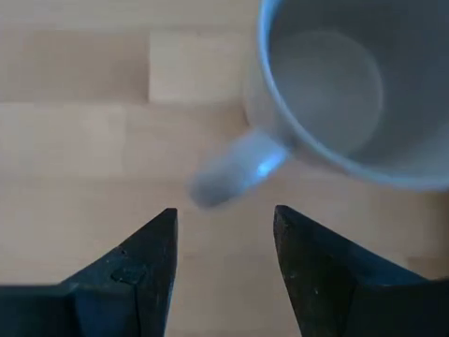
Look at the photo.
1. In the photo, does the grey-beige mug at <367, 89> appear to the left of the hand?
Nope.
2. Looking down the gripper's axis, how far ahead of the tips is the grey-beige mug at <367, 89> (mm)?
91
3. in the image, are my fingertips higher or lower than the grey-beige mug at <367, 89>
Lower.
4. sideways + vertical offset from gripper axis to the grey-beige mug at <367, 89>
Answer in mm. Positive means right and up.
90, 38
